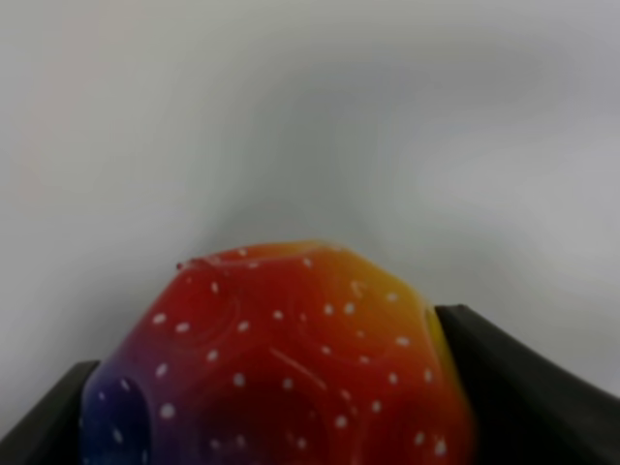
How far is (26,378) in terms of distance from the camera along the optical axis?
156mm

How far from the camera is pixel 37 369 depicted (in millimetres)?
157

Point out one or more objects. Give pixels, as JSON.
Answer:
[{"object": "ball", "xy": [282, 359]}]
